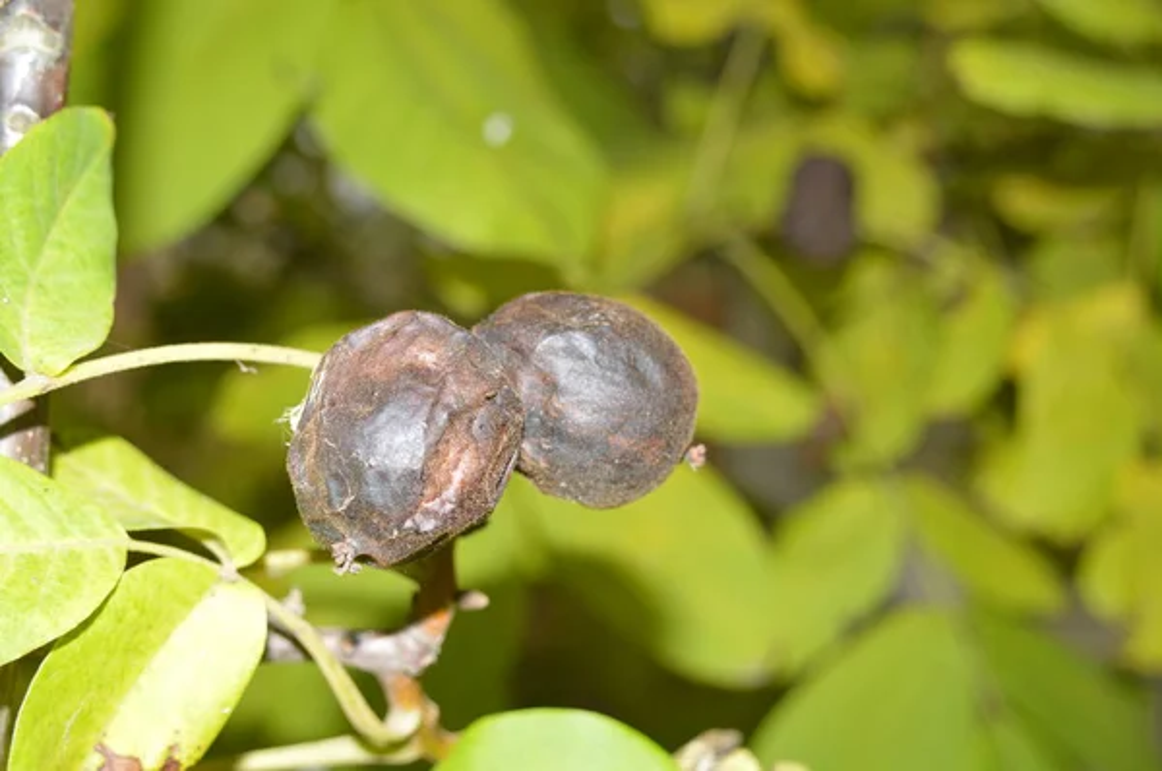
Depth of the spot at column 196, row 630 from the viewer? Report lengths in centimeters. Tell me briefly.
27.8 centimetres, roughly.
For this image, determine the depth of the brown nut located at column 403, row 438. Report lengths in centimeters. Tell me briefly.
Depth: 24.7 centimetres.
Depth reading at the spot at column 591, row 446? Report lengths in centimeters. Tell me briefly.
The depth is 27.1 centimetres.
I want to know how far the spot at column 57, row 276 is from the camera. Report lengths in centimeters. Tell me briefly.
About 27.5 centimetres from the camera.
